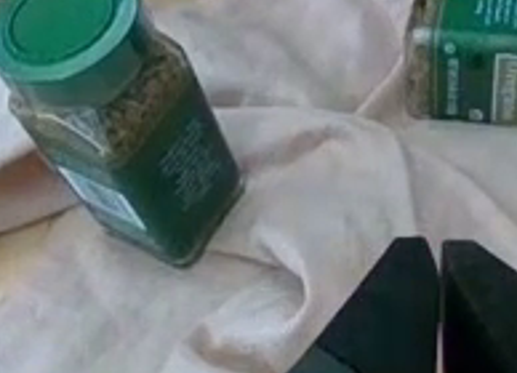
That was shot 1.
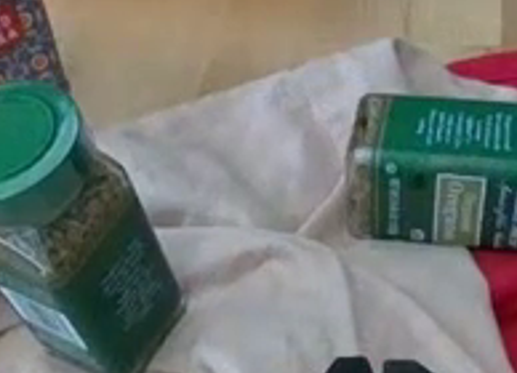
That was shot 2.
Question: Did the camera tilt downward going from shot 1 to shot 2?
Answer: no

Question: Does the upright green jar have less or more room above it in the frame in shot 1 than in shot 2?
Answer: less

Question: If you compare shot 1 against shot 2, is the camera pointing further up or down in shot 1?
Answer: down

